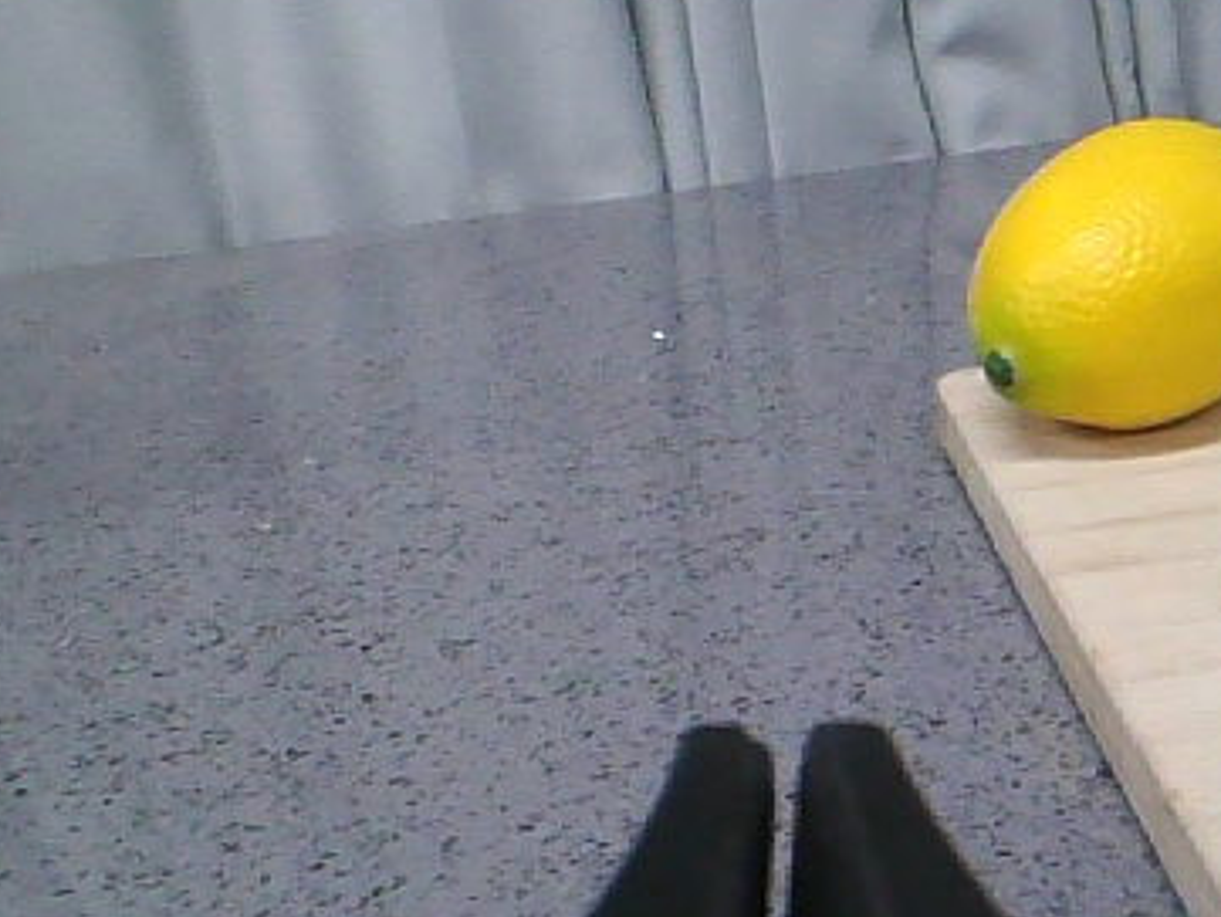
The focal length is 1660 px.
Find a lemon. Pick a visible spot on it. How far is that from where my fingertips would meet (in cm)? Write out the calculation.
Where the fingertips would meet: at (780, 842), depth ≈ 11.6 cm
Lemon: at (1141, 269), depth ≈ 35.0 cm
Forward = object depth − fingertip depth = 35.0 − 11.6 = 23.4 cm
Right of the fingertips ≈ 7.5 cm
Down from the fingertips ≈ -5.4 cm
Straight-line distance = √(forward² + right² + down²) = √(23.4² + 7.5² + (-5.4)²) = 25.2 cm
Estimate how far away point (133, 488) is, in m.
0.47
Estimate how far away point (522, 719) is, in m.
0.33
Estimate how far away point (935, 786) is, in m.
0.29
